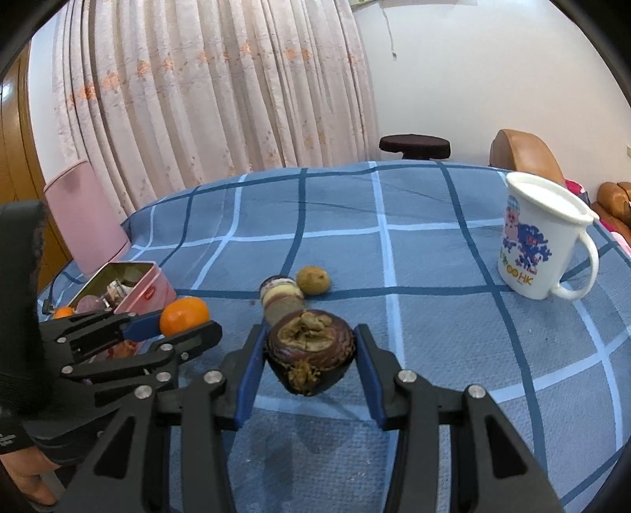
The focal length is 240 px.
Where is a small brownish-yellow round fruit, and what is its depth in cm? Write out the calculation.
Position in the image: (314, 280)
Edges: (306, 266), (320, 294)
Size in pixels = sqrt((320 - 306)^2 + (294 - 266)^2) = 31 px
Actual size: about 2.7 cm
Depth = focal length * actual size / size in pixels = 240 * 2.7 / 31 = 20.9 cm
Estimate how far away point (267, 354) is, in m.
0.107
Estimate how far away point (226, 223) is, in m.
0.355
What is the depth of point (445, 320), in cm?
16.6
